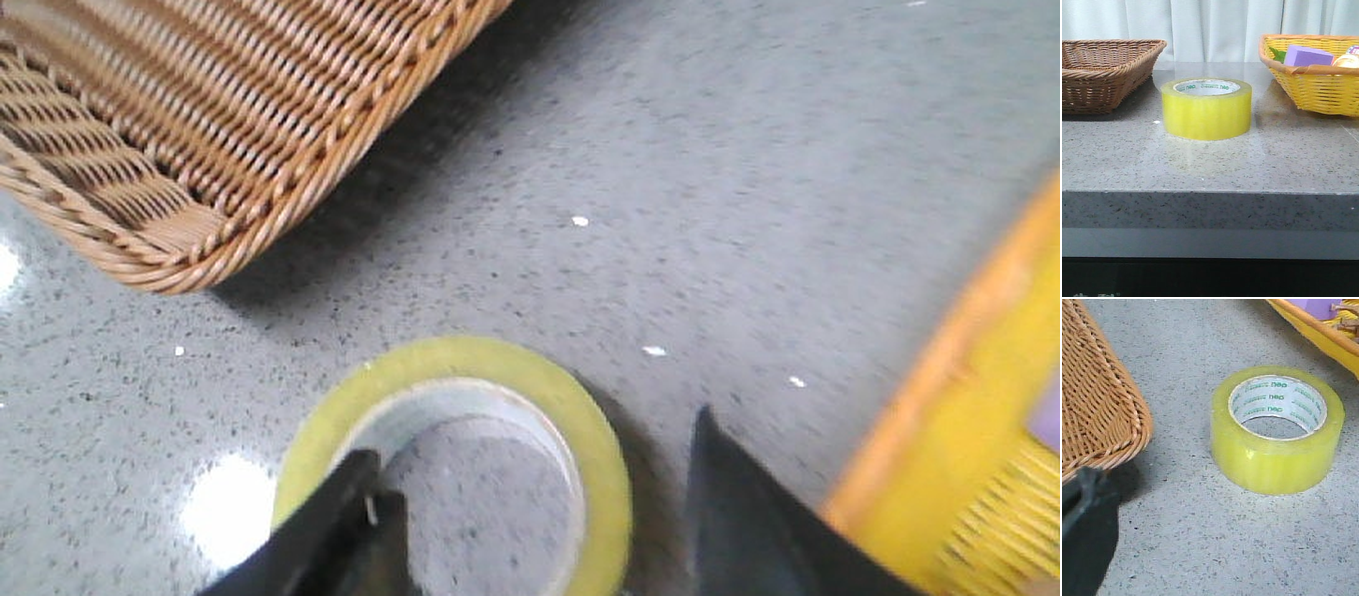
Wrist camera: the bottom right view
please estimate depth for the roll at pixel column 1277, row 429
42.3 centimeters
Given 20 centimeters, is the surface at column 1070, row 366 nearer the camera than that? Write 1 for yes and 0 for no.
0
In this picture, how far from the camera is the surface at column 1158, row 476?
38.4 centimeters
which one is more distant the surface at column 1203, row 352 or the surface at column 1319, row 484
The surface at column 1203, row 352
